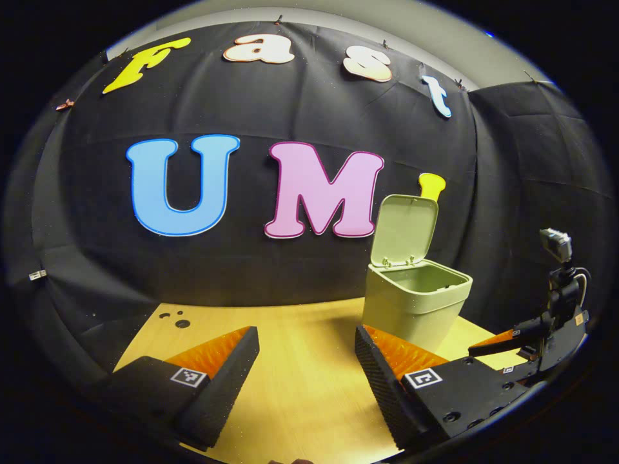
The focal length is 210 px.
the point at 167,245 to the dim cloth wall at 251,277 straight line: 29 centimetres
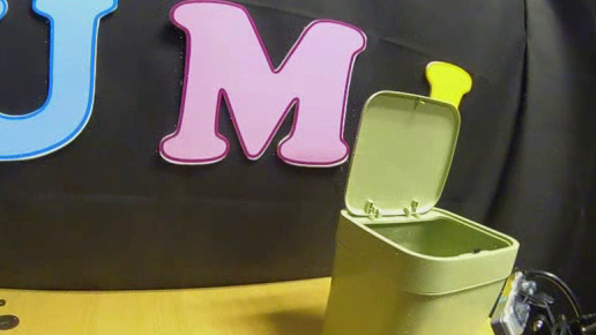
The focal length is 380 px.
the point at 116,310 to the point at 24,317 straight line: 18 centimetres
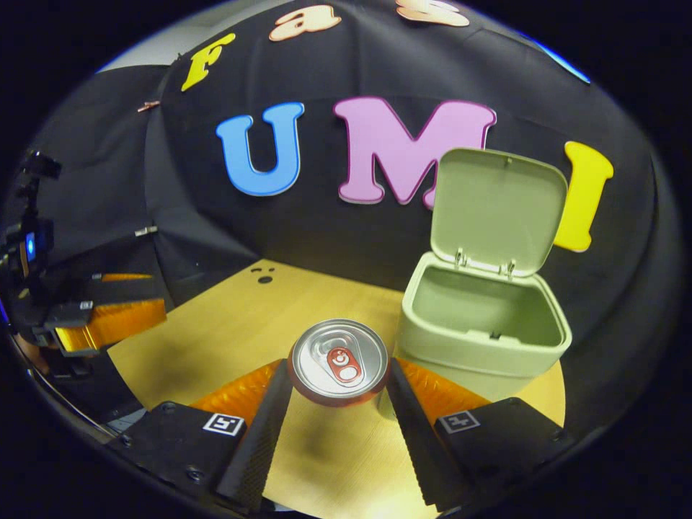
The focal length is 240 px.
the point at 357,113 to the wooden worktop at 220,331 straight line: 70 centimetres
